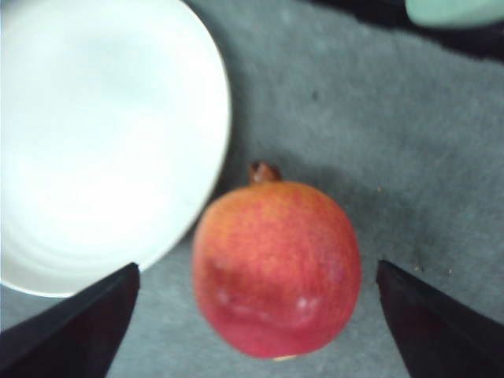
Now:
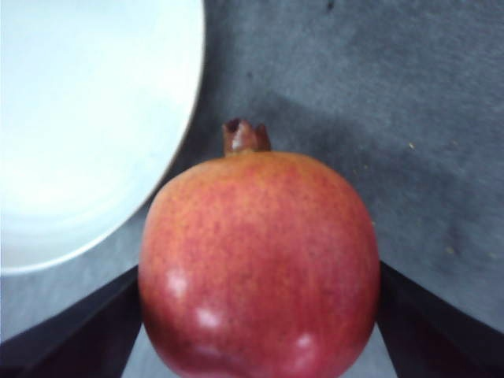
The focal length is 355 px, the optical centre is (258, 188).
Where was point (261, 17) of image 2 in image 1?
[267, 104]
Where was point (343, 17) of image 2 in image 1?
[324, 103]
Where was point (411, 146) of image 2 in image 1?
[379, 190]
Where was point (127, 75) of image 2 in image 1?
[169, 146]
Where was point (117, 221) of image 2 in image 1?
[159, 251]
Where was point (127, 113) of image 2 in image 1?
[168, 172]
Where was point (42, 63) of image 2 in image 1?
[105, 138]
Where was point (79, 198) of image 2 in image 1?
[126, 238]
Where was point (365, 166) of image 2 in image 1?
[347, 206]
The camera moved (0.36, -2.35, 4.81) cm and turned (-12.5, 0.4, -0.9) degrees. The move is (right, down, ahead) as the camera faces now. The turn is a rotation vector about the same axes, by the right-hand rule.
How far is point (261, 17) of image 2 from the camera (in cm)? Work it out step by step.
In image 1: (267, 104)
Lens distortion: small
Without the rotation = (267, 104) rotated by (12.5, -0.4, 0.9) degrees = (267, 16)
Disparity in x = 267 − 261 = 6 px, too small to triangulate
Estimated depth ≈ 15.4 cm
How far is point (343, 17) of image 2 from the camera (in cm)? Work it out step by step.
In image 1: (324, 103)
Lens distortion: small
Without the rotation = (324, 103) rotated by (12.5, -0.4, 0.9) degrees = (329, 16)
Disparity in x = 329 − 343 = -14 px
Pixels from centre = 329 − 258 = 71 px
Depth = (focal length × move right − pixels from centre × move ahead) / disparity = (355 × 0.36 − 71 × 4.81) / (-14) = (127.8 − 341.51) / (-14) = -213.71 / (-14) = 15.3 cm
